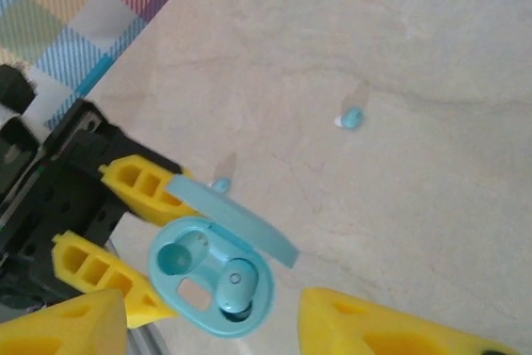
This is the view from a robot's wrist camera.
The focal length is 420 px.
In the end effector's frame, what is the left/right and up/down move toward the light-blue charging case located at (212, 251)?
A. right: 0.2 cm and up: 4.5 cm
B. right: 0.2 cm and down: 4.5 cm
B

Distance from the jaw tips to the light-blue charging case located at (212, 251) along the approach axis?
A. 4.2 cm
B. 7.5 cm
B

